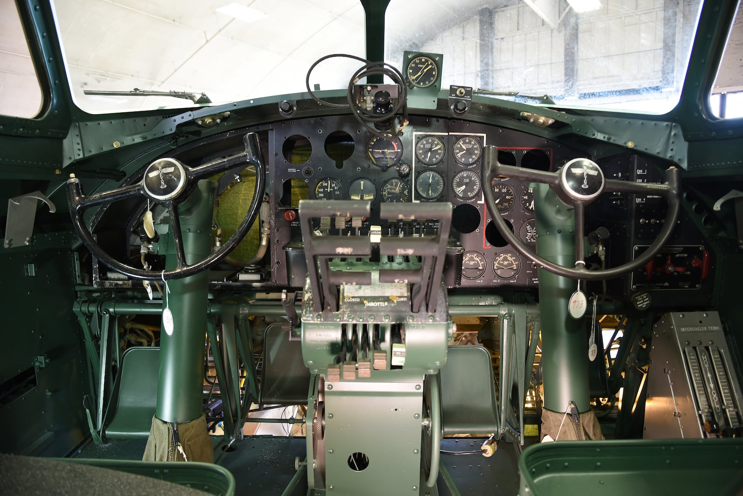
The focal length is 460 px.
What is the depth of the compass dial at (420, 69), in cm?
243.0
